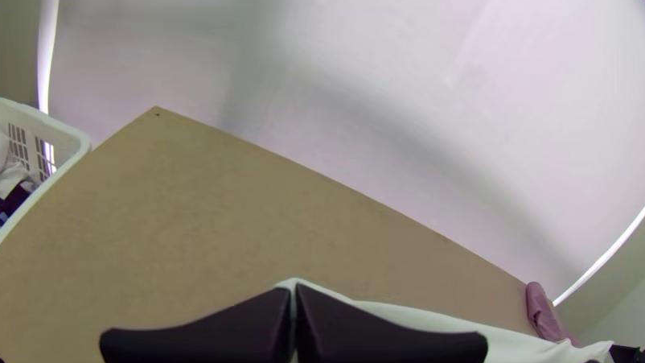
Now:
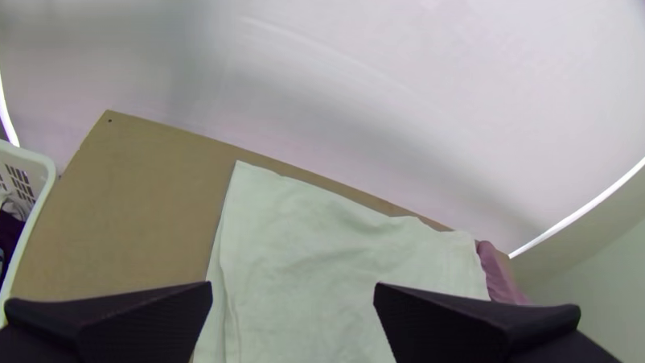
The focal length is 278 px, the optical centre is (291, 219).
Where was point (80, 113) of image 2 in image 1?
[124, 114]
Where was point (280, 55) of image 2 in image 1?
[341, 67]
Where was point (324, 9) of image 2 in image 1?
[384, 23]
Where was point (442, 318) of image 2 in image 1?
on the gripper
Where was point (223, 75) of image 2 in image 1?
[282, 84]
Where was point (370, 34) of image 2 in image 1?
[425, 49]
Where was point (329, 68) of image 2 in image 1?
[388, 83]
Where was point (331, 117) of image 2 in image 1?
[388, 137]
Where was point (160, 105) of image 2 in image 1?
[211, 113]
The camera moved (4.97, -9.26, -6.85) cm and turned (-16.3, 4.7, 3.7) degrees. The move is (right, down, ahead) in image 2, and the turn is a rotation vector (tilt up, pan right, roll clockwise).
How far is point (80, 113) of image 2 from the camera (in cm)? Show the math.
In image 1: (124, 114)
Lens distortion: too large to triangulate
Depth by eye ≈ 44.8 cm
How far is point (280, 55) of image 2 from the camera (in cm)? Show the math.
In image 1: (341, 67)
Lens distortion: too large to triangulate
Depth by eye ≈ 38.2 cm
